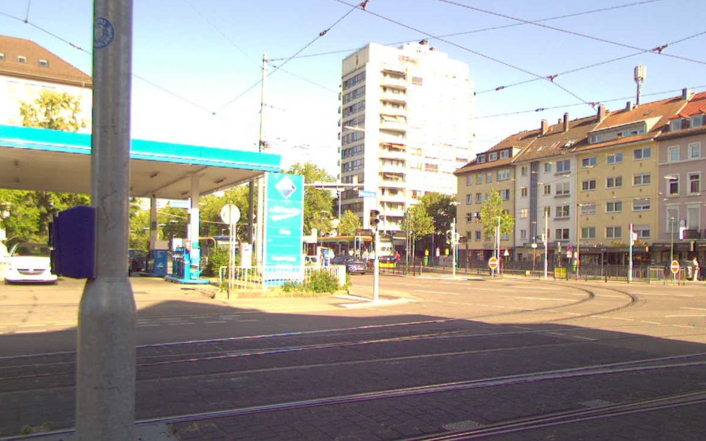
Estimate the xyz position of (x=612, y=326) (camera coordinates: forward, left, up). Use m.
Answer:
(11.18, -5.00, -1.97)

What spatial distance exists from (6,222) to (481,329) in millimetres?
49169

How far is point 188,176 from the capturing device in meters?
25.7

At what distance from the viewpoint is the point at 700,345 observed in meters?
8.93

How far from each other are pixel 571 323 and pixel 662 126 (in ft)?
198

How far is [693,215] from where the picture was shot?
195ft

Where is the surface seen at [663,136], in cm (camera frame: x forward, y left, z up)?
(6262, -3304, 854)

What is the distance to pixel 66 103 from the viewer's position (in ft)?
172

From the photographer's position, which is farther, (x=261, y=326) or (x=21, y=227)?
(x=21, y=227)

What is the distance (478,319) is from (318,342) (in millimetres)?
4489

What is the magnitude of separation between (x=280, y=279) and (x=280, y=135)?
44.7 feet

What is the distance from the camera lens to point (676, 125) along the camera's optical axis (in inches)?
2418

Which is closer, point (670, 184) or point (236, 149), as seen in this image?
point (236, 149)

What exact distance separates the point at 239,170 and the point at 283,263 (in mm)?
7653

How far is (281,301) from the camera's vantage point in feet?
54.6

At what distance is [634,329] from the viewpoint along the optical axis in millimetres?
10626

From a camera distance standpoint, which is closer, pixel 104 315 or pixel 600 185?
pixel 104 315

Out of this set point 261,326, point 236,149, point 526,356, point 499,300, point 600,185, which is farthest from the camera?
point 600,185

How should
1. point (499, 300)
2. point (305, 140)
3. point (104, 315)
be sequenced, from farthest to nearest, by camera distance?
point (305, 140), point (499, 300), point (104, 315)

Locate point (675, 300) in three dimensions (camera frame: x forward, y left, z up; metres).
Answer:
(17.71, -9.86, -2.34)

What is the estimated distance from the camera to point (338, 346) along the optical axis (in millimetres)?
8151

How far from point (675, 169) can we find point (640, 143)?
5293 mm

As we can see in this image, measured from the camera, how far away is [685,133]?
60.4 m
